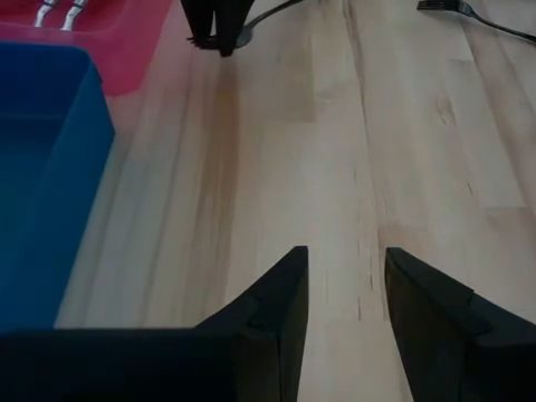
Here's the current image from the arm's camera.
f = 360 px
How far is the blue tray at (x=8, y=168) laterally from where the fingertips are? 24.7 centimetres left
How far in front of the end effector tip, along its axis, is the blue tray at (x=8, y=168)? approximately 16.5 centimetres
